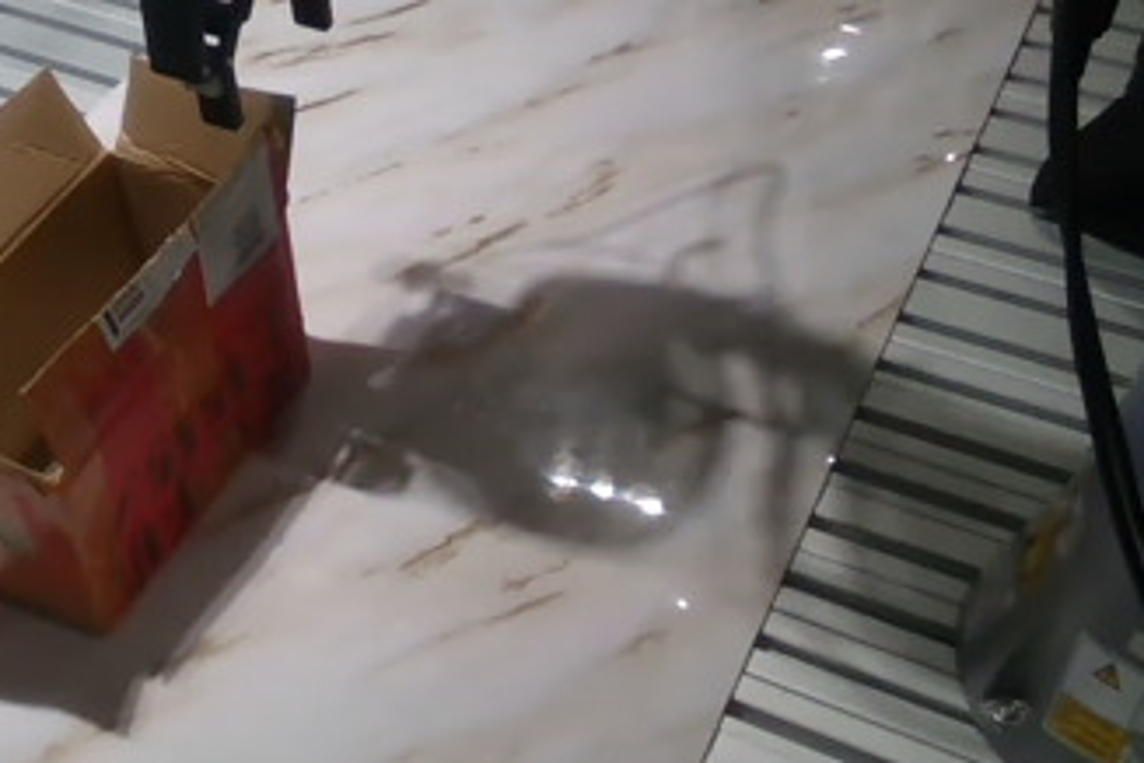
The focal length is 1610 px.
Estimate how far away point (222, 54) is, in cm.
76.6
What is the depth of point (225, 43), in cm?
76.6
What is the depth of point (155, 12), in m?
0.738
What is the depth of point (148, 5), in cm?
73.7
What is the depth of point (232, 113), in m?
0.797
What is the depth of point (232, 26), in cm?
76.6
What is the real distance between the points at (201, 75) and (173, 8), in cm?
3.3
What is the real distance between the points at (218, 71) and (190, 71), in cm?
2.9
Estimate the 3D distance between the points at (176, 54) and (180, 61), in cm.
0.5
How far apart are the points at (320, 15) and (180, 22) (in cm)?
13.3
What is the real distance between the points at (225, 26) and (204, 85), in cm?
3.5
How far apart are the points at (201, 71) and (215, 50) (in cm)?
1.8
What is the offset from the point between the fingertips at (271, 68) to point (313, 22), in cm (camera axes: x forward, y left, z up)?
2.4, -1.9, 2.9
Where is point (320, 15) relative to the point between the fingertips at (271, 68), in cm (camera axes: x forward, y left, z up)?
1.8, -2.4, 3.2
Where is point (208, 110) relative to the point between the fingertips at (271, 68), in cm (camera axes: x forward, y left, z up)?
-4.0, 2.6, -2.9
